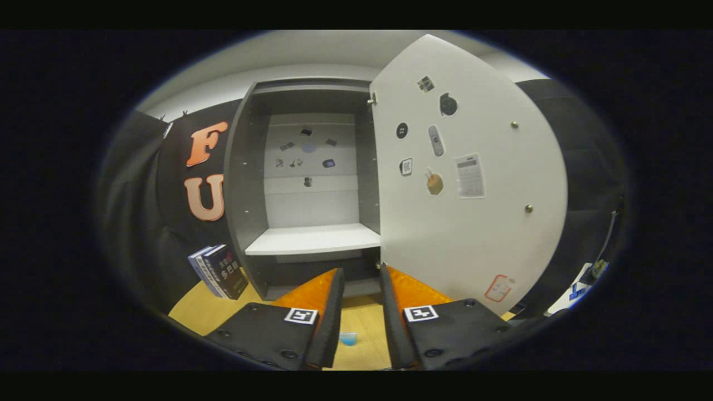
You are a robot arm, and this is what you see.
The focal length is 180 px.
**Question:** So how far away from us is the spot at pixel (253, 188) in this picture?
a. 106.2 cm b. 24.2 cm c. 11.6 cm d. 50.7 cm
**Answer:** d. 50.7 cm

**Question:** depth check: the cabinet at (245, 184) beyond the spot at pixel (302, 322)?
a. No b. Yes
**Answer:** b. Yes

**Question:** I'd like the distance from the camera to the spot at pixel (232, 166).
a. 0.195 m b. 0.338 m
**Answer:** b. 0.338 m

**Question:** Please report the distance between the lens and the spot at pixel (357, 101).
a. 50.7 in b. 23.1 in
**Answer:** b. 23.1 in

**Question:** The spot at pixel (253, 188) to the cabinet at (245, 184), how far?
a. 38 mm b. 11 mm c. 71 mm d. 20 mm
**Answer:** c. 71 mm

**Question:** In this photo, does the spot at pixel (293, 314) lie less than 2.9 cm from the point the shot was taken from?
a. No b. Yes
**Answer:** a. No

